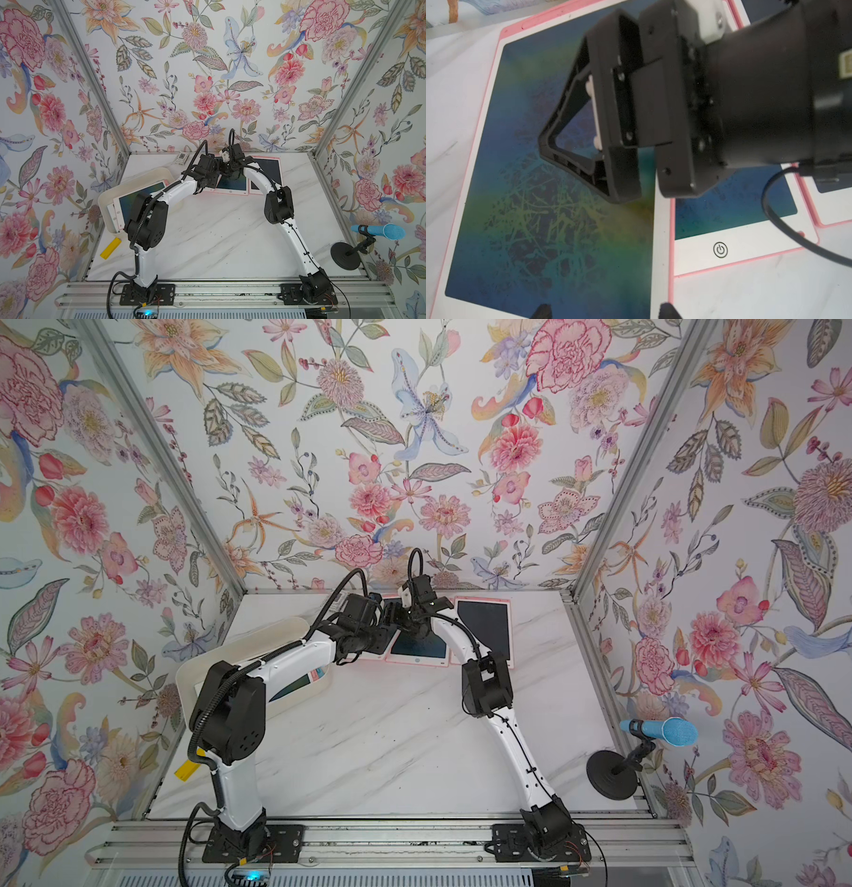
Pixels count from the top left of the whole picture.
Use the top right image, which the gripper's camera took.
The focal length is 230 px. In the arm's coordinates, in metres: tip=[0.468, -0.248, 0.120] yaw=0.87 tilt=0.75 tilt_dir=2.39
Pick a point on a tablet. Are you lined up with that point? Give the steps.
Tablet: at (551, 200)
Going straight down, the gripper lands at: (605, 302)
Error right in the image ≈ -0.036 m
Error up in the image ≈ 0.060 m
Image right, in the arm's axes = (cos(yaw), sin(yaw)) = (cos(0.87), sin(0.87)) = (0.645, 0.764)
Image up, in the arm's axes = (-sin(yaw), cos(yaw)) = (-0.764, 0.645)
Move = error right × image right + error up × image up = -0.036 × (0.645, 0.764) + 0.060 × (-0.764, 0.645) = (-0.069, 0.011) m
Goal = tip + move = (0.468, -0.248) + (-0.069, 0.011) = (0.399, -0.237) m
Distance to move = √((-0.069)² + 0.011²) = 0.070 m
Lined up (within 0.02 m)? 0.070 ≥ 0.02, so no
